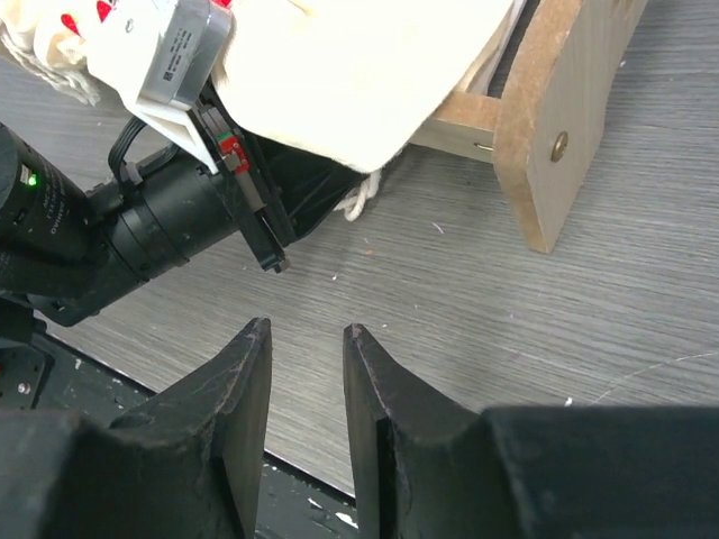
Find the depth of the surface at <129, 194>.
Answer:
About 22.4 centimeters
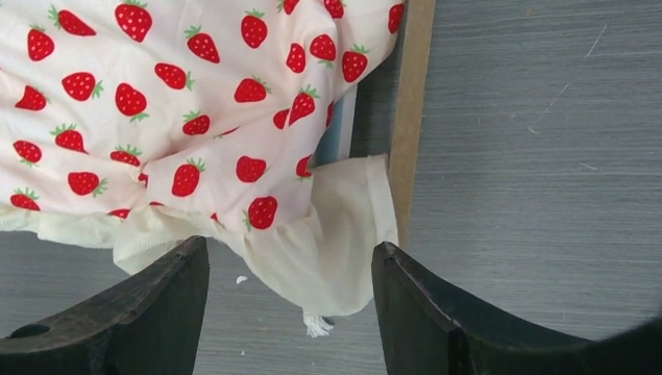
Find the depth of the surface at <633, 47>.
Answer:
About 35.4 centimeters
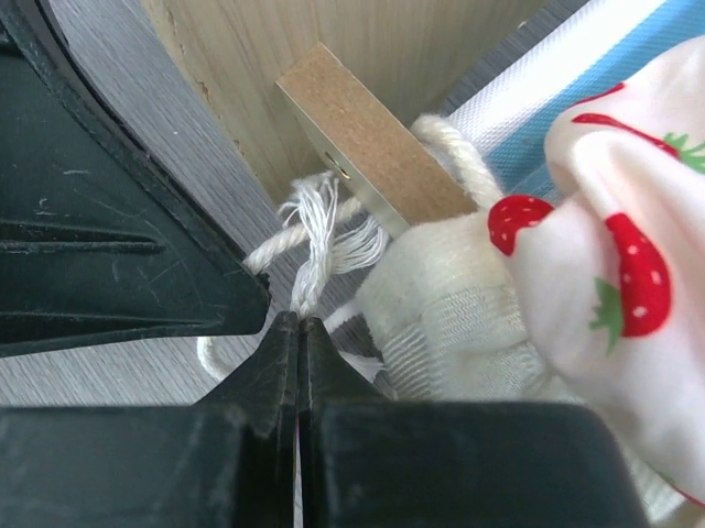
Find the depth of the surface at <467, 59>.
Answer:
About 16.9 centimeters
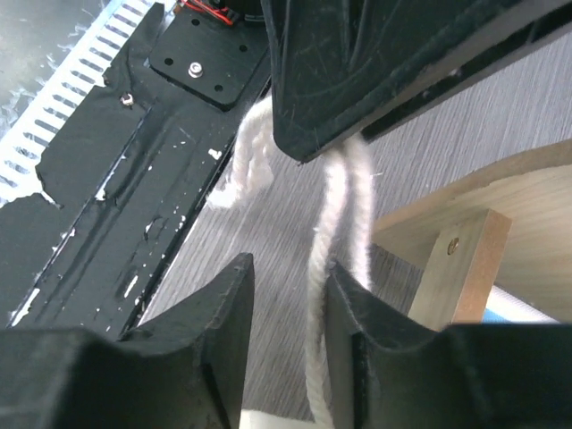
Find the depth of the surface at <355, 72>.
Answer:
About 7.6 centimeters
